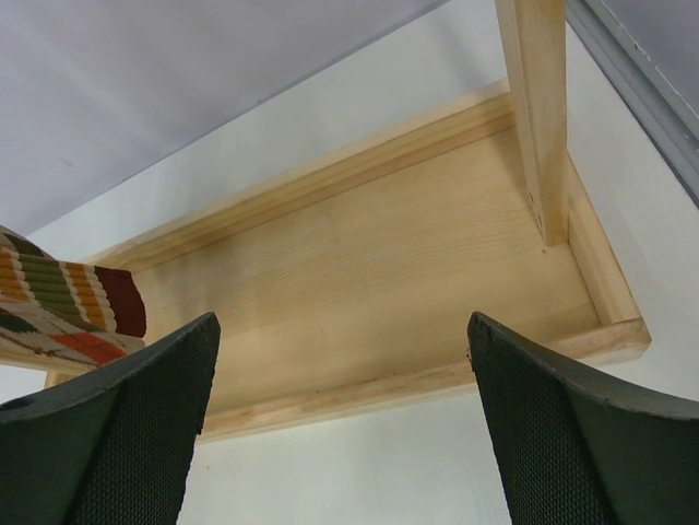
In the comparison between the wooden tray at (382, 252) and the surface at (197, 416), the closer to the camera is the surface at (197, 416).
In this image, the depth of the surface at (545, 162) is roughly 23.8 centimetres.
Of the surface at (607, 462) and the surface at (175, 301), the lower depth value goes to the surface at (607, 462).
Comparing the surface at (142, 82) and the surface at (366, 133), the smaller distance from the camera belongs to the surface at (366, 133).
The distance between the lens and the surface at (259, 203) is 45.4 centimetres.
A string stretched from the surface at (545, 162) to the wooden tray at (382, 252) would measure 18.8 centimetres.
